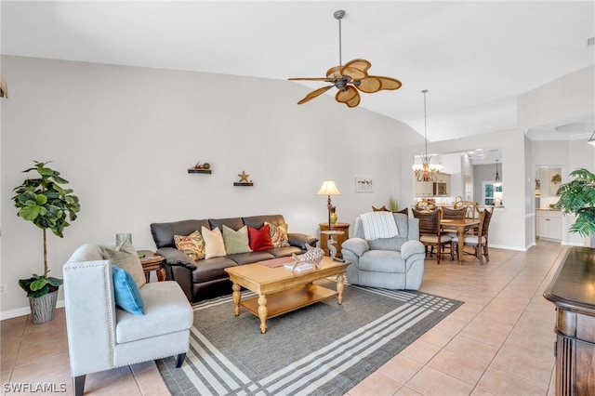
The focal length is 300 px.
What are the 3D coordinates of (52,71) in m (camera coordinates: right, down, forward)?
(-2.87, -1.49, 3.46)

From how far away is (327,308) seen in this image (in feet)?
10.6

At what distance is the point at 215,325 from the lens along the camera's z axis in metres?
2.88

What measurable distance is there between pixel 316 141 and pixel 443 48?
2675 millimetres

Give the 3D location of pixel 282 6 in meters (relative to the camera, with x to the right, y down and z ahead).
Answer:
(-0.15, -1.92, 2.96)

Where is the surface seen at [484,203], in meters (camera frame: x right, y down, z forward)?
(8.25, 0.23, 13.00)

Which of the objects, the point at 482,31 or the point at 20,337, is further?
the point at 482,31

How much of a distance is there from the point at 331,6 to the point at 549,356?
3.62 meters

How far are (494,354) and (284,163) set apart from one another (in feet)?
13.4

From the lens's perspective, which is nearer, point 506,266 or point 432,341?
point 432,341

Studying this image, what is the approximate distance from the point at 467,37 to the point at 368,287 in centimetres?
347

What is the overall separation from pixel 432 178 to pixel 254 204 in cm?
696

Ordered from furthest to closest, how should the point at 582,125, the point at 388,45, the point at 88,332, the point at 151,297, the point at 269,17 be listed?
the point at 582,125 > the point at 388,45 > the point at 269,17 > the point at 151,297 > the point at 88,332

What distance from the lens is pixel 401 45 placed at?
3.95 meters

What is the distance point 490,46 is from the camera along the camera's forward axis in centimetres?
400

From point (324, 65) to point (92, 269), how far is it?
3963mm

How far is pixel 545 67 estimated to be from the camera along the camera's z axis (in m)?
4.78

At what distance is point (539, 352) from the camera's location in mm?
2303

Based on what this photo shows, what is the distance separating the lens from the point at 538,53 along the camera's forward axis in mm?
4301

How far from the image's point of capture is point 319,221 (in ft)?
19.8

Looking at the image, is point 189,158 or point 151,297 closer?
point 151,297

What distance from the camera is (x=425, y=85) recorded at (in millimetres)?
5352

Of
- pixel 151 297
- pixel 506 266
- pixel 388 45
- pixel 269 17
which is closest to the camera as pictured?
pixel 151 297
